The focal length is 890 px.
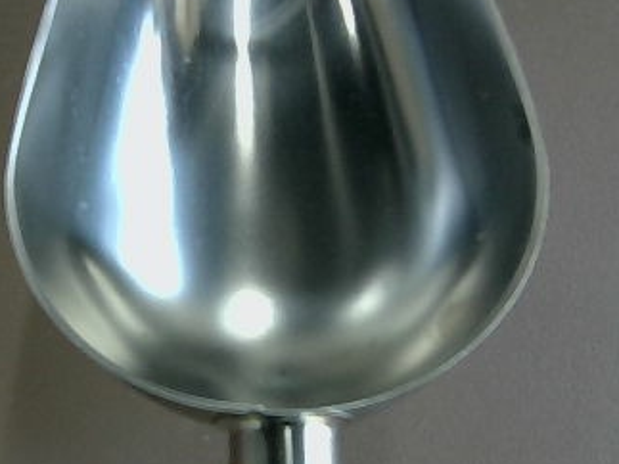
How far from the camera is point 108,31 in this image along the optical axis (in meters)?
0.161

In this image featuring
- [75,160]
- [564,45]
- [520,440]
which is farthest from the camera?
[564,45]

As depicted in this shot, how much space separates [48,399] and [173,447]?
3.3 centimetres

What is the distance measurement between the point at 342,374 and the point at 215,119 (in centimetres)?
5.2

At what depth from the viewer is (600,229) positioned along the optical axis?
0.235m

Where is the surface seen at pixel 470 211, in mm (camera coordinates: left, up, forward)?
(-28, 3, 163)

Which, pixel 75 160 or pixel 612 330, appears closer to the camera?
pixel 75 160

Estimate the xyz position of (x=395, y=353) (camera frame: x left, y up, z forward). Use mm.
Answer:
(-14, -21, 152)

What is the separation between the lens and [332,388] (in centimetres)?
14.7

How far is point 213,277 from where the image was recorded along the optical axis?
0.154 m

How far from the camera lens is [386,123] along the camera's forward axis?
16.4cm

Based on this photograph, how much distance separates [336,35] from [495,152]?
36mm

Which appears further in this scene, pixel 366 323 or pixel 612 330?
pixel 612 330

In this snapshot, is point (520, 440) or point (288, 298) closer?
point (288, 298)

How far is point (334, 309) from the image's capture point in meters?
0.155

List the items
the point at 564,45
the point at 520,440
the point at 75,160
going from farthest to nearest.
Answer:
the point at 564,45, the point at 520,440, the point at 75,160

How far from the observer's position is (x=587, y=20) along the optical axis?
0.808ft

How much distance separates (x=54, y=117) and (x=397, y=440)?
11.7 cm

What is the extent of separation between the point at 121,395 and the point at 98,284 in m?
0.074

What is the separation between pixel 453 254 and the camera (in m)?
0.160

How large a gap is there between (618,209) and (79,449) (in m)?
0.149

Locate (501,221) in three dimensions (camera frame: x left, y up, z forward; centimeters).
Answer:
(-3.4, 0.2, 16.4)

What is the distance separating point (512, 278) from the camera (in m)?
0.158
